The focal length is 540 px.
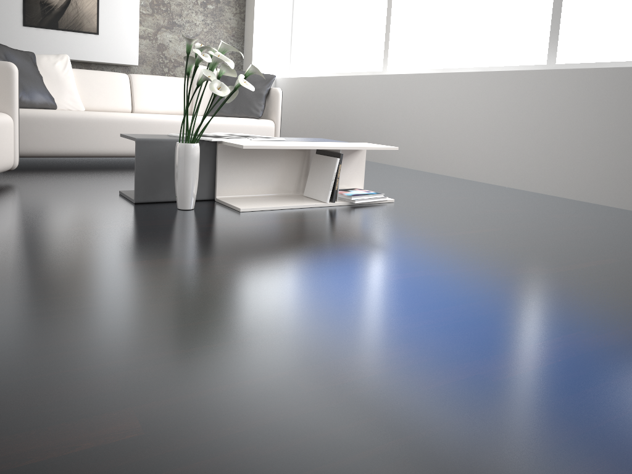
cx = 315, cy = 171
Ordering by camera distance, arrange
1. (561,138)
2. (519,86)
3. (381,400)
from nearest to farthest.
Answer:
(381,400) → (561,138) → (519,86)

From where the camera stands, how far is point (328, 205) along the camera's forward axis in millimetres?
2838

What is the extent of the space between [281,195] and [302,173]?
0.18 metres

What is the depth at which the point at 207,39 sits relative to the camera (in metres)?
7.00

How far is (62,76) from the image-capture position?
4.21 metres

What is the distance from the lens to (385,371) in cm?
107

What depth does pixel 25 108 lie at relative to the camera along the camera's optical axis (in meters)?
3.67

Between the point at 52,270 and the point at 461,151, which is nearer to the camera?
the point at 52,270

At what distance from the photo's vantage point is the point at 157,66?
6.72 m

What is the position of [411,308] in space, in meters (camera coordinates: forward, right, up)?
(1.43, 0.25, -0.36)

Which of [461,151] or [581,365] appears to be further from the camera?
[461,151]

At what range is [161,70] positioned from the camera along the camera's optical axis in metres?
6.75

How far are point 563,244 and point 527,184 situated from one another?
175cm

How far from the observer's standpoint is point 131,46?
20.6 feet

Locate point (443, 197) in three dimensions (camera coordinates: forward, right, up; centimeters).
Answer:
(341, 80, -16)

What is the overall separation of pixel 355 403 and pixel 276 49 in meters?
6.63

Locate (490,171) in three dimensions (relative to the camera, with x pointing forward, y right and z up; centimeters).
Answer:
(423, 136, 0)

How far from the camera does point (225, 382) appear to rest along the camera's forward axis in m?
0.99

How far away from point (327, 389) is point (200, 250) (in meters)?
0.97

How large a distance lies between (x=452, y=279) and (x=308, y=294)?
0.50m

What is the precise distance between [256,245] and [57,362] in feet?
3.24

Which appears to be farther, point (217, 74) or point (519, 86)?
point (519, 86)

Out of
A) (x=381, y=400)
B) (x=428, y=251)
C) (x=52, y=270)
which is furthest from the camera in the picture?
(x=428, y=251)
